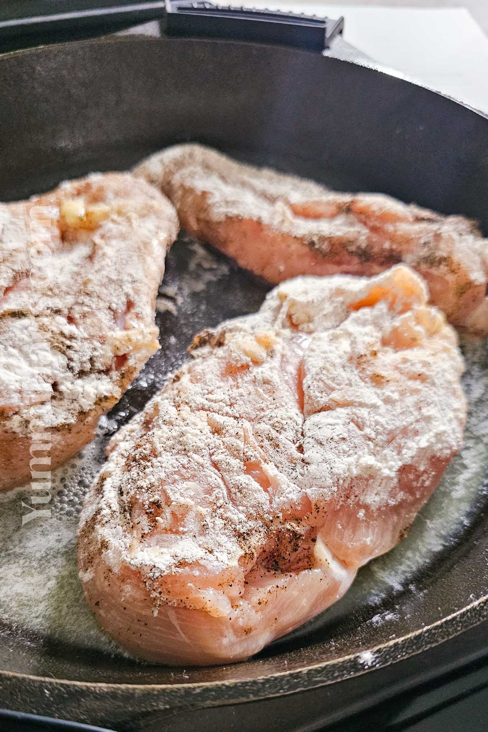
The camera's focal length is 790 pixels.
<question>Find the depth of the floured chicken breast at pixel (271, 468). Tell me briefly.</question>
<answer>Around 23.9 cm.</answer>
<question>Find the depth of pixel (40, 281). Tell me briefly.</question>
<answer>Around 27.8 cm.</answer>
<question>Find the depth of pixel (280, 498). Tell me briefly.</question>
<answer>Around 23.5 cm.</answer>
